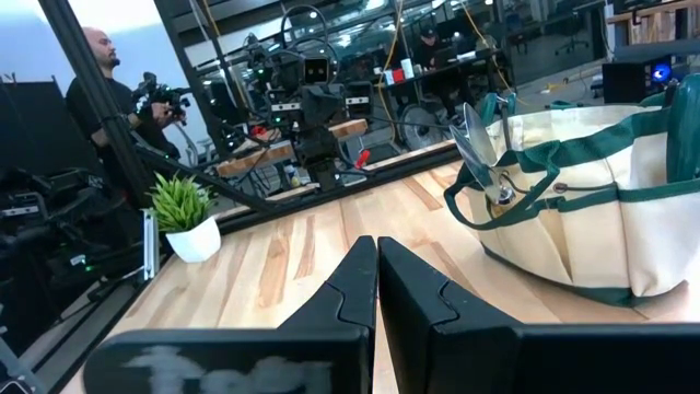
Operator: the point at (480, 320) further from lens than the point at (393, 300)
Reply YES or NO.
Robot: NO.
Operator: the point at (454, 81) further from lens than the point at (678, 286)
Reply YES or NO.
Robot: YES.
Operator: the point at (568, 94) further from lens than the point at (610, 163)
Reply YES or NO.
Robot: YES.
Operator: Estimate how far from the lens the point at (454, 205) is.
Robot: 0.360 metres.
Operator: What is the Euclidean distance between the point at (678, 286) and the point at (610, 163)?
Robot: 0.139 metres.
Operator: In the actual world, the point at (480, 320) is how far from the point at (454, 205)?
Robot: 0.313 metres.
